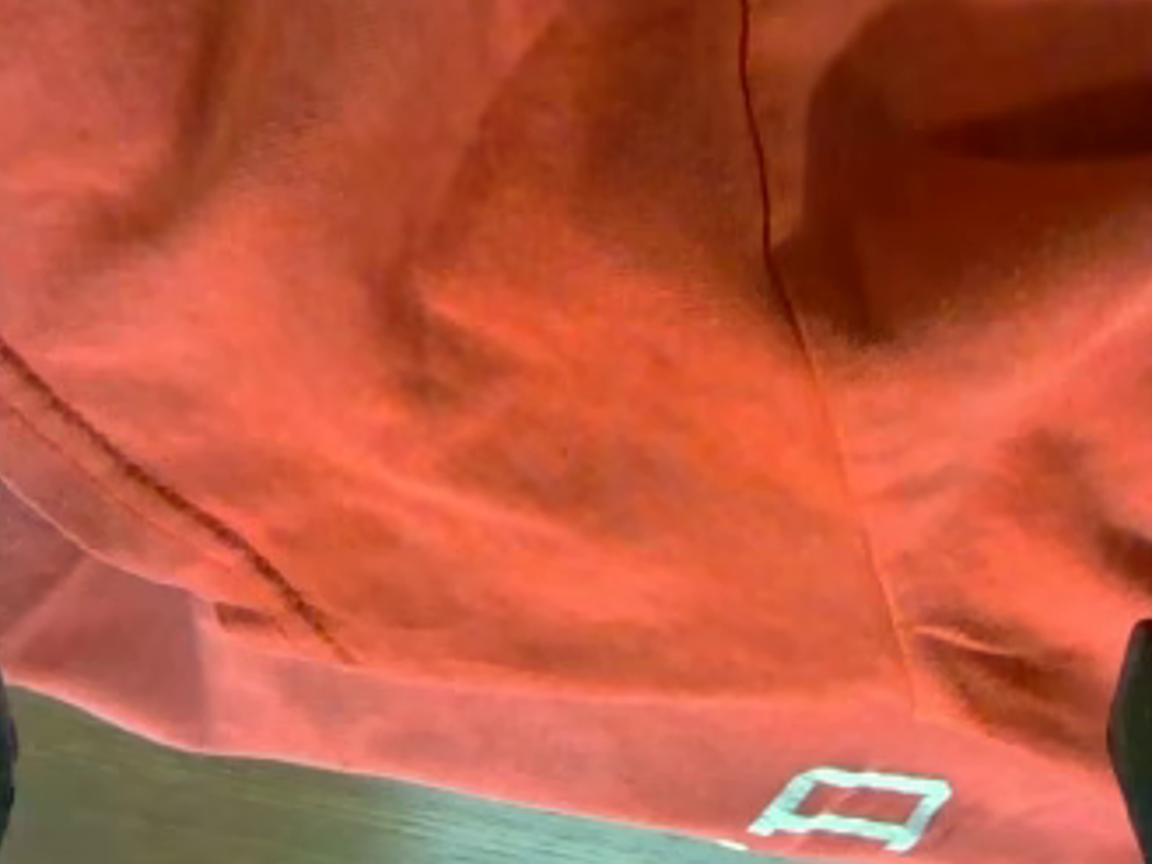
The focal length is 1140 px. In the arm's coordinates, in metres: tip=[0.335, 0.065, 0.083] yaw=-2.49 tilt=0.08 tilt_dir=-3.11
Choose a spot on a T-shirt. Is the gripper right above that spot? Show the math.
T-shirt: at (674, 218)
Going straight down, the gripper lands at: (533, 288)
Gap right in the picture ~ 0.019 m
Gap up in the picture ~ 0.008 m
Picture right, in the arm's axes = (cos(yaw), sin(yaw)) = (cos(-2.49), sin(-2.49)) = (-0.795, -0.606)
Picture up, in the arm's axes = (-sin(yaw), cos(yaw)) = (0.606, -0.795)
Move = gap right * picture right + gap up * picture up = 0.019 * (-0.795, -0.606) + 0.008 * (0.606, -0.795) = (-0.010, -0.018) m
Target = tip + move = (0.335, 0.065) + (-0.010, -0.018) = (0.325, 0.047) m
Length of the move = sqrt((-0.010)**2 + (-0.018)**2) = 0.021 m
Lined up (within 0.02 m)? 0.021 >= 0.02, so no
